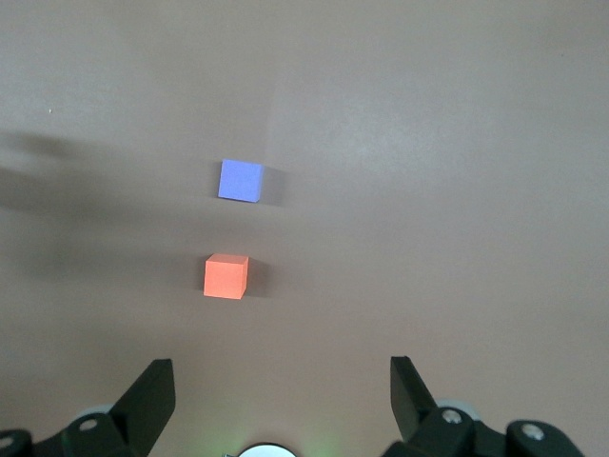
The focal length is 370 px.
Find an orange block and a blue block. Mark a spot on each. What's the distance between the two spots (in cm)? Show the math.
Orange block: pixel (225, 281), depth: about 60.6 cm
Blue block: pixel (240, 176), depth: about 57.9 cm
Offset in the image plane: about 17.1 cm
Depth offset = 60.6 - 57.9 = 2.7 cm
Total distance = sqrt(offset in the image plane^2 + depth offset^2) = sqrt(17.1^2 + 2.7^2) = 17.3 cm
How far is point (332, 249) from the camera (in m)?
0.662
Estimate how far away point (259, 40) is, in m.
0.605
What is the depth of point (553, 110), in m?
0.620
